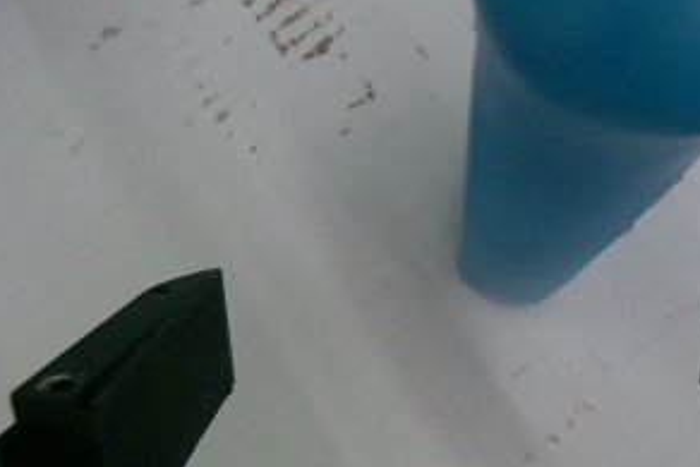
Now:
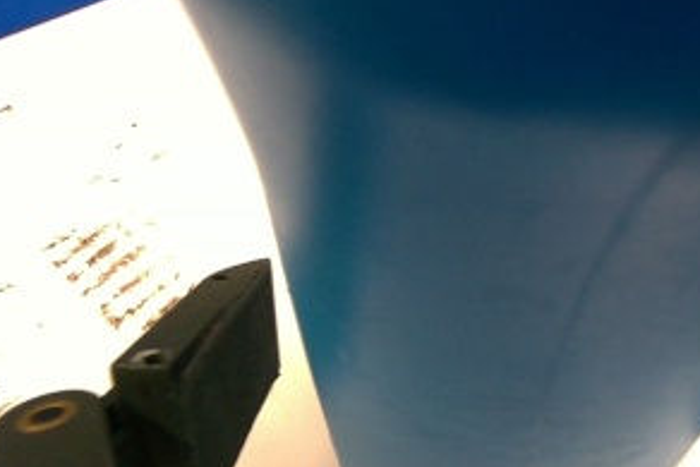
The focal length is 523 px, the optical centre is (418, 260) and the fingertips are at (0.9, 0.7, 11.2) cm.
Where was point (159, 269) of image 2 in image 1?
[315, 7]
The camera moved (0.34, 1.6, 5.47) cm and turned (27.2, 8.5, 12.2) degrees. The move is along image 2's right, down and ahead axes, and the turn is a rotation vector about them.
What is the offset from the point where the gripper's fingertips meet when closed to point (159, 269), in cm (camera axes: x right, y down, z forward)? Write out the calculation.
Same point in image 1: (315, 7)
Lens distortion: small
With the camera's turn undone = (315, 7) rotated by (-27.2, -8.5, -12.2) degrees = (221, 300)
Parallax in x = 221 - 159 = 62 px
Pixels from centre = 221 - 418 = -197 px
Depth = (focal length * move right - pixels from centre * move ahead) / parallax = (523 * 0.34 - (-197) * 5.47) / 62 = (177.82 - (-1077.59)) / 62 = 1255.41 / 62 = 20.2 cm
Right of the camera = (x - centre x) * depth / focal length = (159 - 418) * 20.2 / 523 = -10.0 cm
Down from the camera = (y - centre y) * depth / focal length = (269 - 260) * 20.2 / 523 = 0.3 cm
From the fingertips = (right, down, depth) - fingertips = (-10.0, 0.3, 20.2) - (0.9, 0.7, 11.2) = (-10.9, -0.4, 9.0) cm
Is that point where the fingertips would close? no
